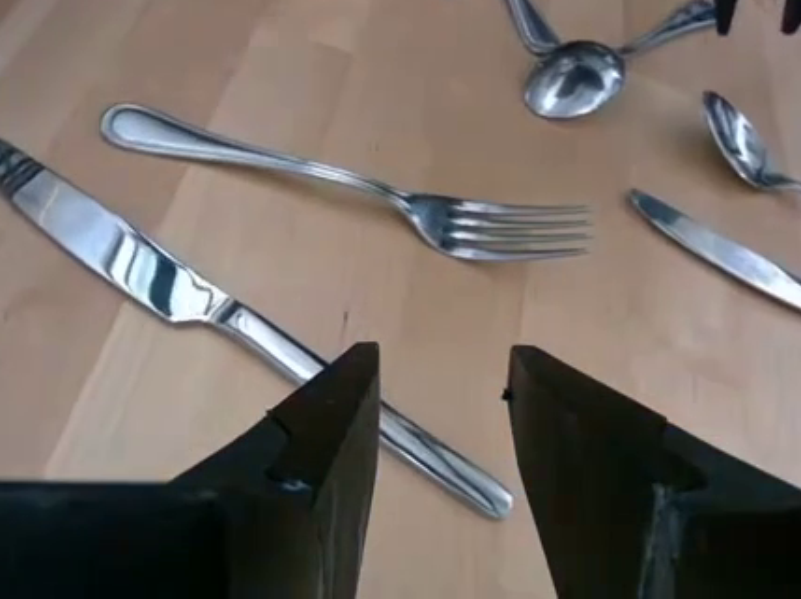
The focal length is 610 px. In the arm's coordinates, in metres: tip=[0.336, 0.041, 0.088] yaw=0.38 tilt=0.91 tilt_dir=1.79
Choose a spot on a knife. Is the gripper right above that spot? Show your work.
Knife: pixel (83, 226)
Where the gripper would land: (344, 485)
Offset right in the picture ≈ -0.095 m
Offset up in the picture ≈ 0.081 m
Picture right, in the arm's axes = (cos(yaw), sin(yaw)) = (cos(0.38), sin(0.38)) = (0.929, 0.371)
Picture up, in the arm's axes = (-sin(yaw), cos(yaw)) = (-0.371, 0.929)
Move = offset right × picture right + offset up × picture up = -0.095 × (0.929, 0.371) + 0.081 × (-0.371, 0.929) = (-0.118, 0.040) m
New position = tip + move = (0.336, 0.041) + (-0.118, 0.040) = (0.218, 0.081) m
Length of the move = √((-0.118)² + 0.040²) = 0.125 m
Lined up (within 0.02 m)? 0.125 ≥ 0.02, so no
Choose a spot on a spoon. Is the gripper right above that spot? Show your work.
Spoon: pixel (744, 148)
Where the gripper would land: (344, 485)
Offset right in the picture ≈ 0.195 m
Offset up in the picture ≈ 0.168 m
Picture right, in the arm's axes = (cos(yaw), sin(yaw)) = (cos(0.38), sin(0.38)) = (0.929, 0.371)
Picture up, in the arm's axes = (-sin(yaw), cos(yaw)) = (-0.371, 0.929)
Move = offset right × picture right + offset up × picture up = 0.195 × (0.929, 0.371) + 0.168 × (-0.371, 0.929) = (0.119, 0.228) m
New position = tip + move = (0.336, 0.041) + (0.119, 0.228) = (0.455, 0.269) m
Length of the move = √(0.119² + 0.228²) = 0.257 m
Lined up (within 0.02 m)? 0.257 ≥ 0.02, so no
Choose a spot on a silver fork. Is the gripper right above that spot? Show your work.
Silver fork: pixel (482, 232)
Where the gripper would land: (344, 485)
Offset right in the picture ≈ 0.053 m
Offset up in the picture ≈ 0.101 m
Picture right, in the arm's axes = (cos(yaw), sin(yaw)) = (cos(0.38), sin(0.38)) = (0.929, 0.371)
Picture up, in the arm's axes = (-sin(yaw), cos(yaw)) = (-0.371, 0.929)
Move = offset right × picture right + offset up × picture up = 0.053 × (0.929, 0.371) + 0.101 × (-0.371, 0.929) = (0.012, 0.113) m
New position = tip + move = (0.336, 0.041) + (0.012, 0.113) = (0.348, 0.154) m
Length of the move = √(0.012² + 0.113²) = 0.114 m
Lined up (within 0.02 m)? 0.114 ≥ 0.02, so no
